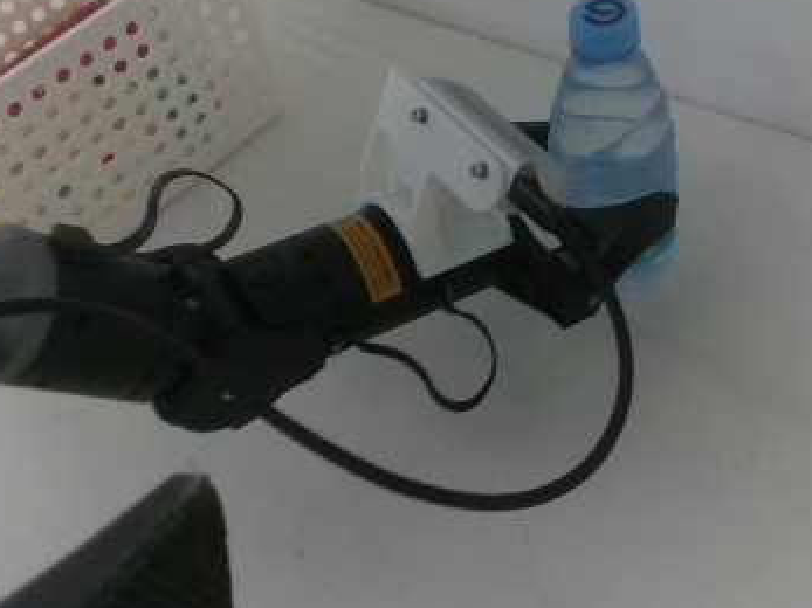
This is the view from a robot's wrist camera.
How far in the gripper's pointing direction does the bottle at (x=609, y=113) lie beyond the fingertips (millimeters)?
Approximately 370 millimeters

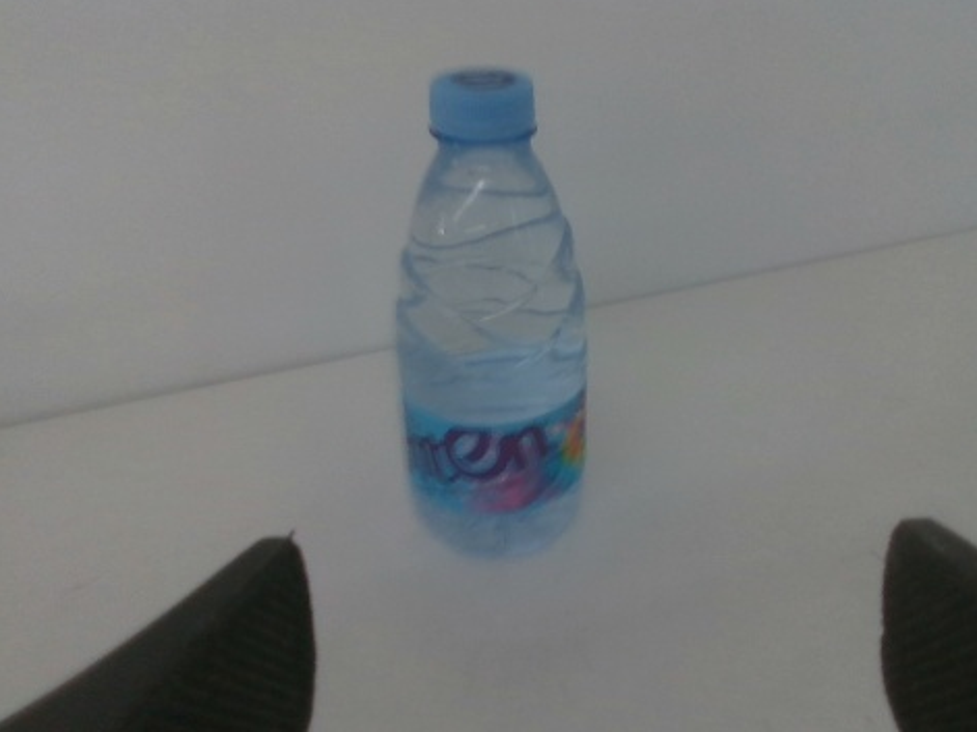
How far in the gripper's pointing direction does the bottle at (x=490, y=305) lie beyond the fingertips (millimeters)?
Approximately 176 millimeters

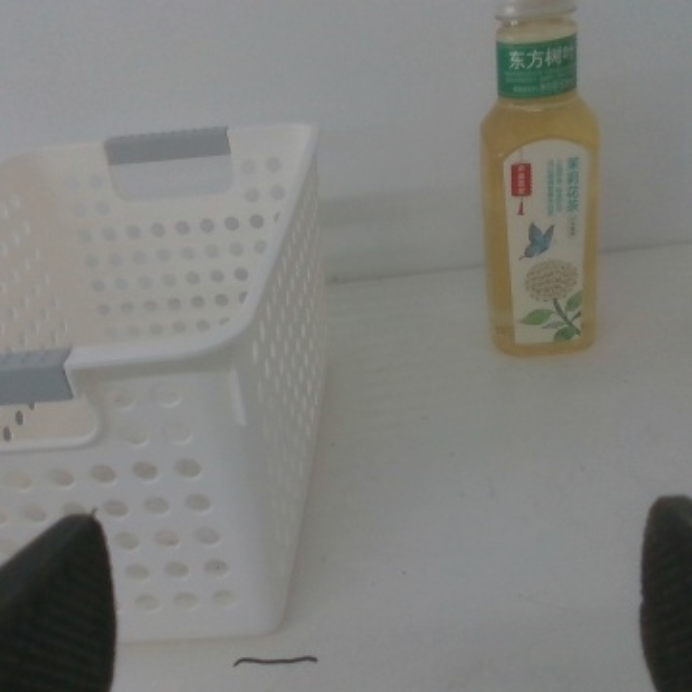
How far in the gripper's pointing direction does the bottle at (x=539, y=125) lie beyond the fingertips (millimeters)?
Approximately 340 millimeters

